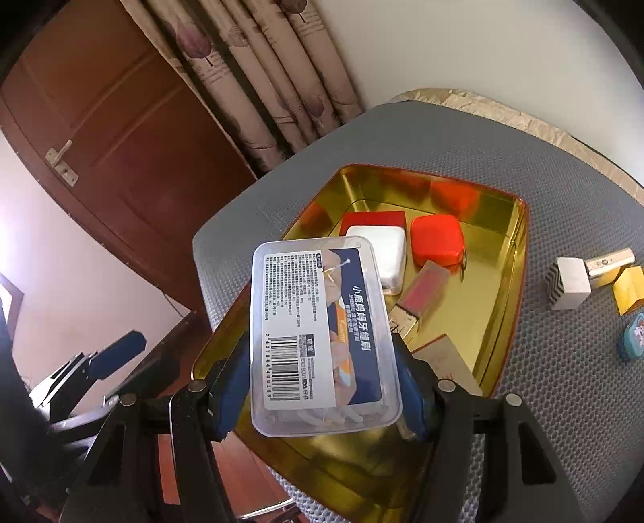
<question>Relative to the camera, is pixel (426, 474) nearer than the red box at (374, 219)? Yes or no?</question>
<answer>Yes</answer>
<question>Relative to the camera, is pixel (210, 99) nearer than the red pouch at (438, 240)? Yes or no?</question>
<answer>No</answer>
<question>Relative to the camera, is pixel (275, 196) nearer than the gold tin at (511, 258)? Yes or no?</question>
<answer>No</answer>
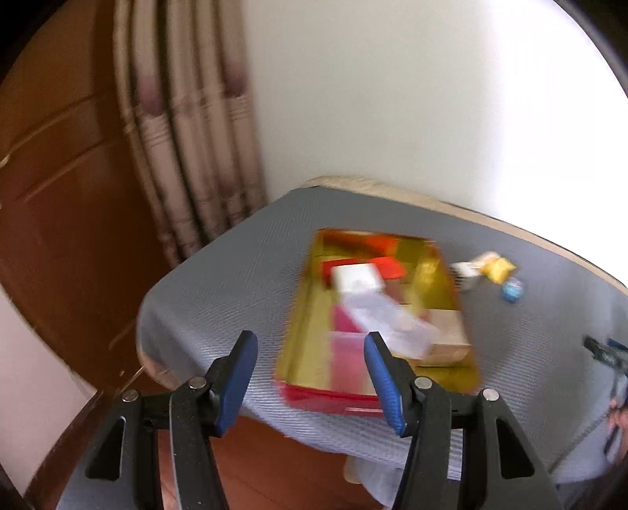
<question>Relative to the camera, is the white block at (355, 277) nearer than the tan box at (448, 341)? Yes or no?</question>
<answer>No</answer>
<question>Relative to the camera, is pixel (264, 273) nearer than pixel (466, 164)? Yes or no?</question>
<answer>Yes</answer>
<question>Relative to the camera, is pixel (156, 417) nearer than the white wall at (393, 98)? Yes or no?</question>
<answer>Yes</answer>
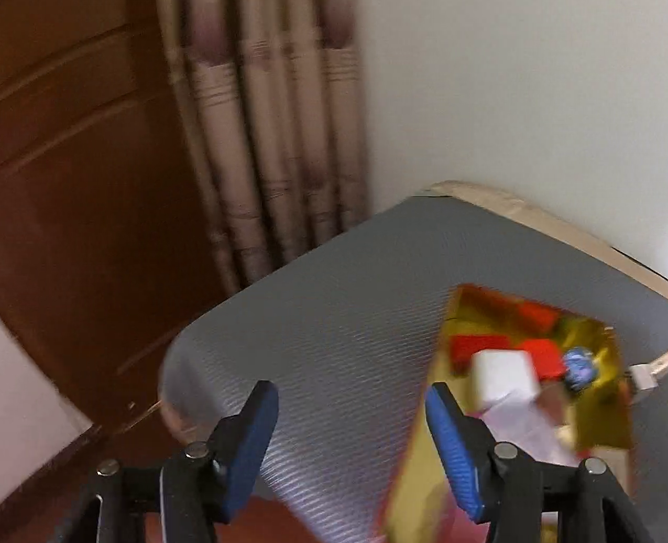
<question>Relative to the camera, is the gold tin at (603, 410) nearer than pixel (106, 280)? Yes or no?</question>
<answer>Yes</answer>
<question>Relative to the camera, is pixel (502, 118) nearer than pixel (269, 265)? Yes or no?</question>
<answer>Yes</answer>
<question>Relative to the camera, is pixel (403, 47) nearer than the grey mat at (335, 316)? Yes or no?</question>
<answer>No</answer>
